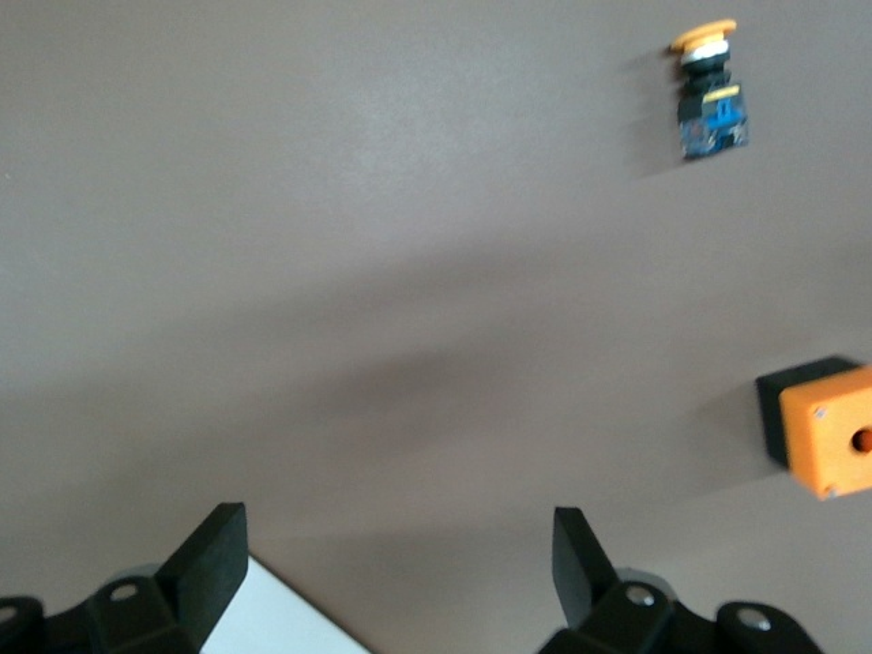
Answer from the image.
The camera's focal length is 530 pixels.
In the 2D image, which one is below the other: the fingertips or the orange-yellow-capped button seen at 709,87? The fingertips
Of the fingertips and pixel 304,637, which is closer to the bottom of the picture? Pixel 304,637
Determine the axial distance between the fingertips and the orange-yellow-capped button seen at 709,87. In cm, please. 20.5cm
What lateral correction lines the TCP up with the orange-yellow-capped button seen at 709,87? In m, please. Right 0.191m
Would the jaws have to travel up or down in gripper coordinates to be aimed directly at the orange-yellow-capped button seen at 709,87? Up
